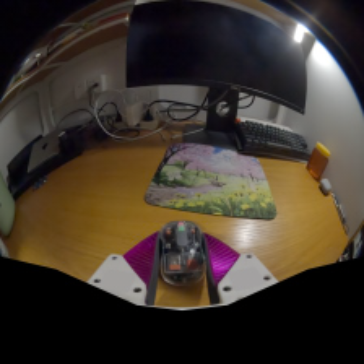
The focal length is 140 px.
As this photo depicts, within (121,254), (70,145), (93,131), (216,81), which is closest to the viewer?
(121,254)

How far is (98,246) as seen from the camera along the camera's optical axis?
182 millimetres

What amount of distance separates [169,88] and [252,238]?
59.1 centimetres

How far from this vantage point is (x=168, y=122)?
530 millimetres

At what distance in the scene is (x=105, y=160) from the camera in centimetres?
35.4

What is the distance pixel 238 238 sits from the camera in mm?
207

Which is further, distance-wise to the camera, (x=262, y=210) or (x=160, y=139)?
(x=160, y=139)

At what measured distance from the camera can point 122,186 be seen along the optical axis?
0.285 meters

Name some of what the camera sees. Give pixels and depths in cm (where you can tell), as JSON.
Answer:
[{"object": "desk", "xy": [81, 203], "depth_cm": 24.0}, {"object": "mouse", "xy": [179, 256]}, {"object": "black stand", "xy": [223, 114], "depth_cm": 43.4}]

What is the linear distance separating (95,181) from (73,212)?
0.313 ft

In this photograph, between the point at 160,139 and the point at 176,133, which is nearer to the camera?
the point at 160,139

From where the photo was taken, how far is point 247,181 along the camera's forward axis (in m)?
0.303

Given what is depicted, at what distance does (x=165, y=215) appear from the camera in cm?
23.8

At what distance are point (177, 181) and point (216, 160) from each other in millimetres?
127

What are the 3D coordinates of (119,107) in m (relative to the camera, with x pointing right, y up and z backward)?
(-0.242, 0.282, -0.455)

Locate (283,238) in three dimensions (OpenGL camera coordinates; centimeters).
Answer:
(18.8, -10.5, -19.7)

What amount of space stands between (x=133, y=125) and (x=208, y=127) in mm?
269

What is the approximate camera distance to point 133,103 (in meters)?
0.432
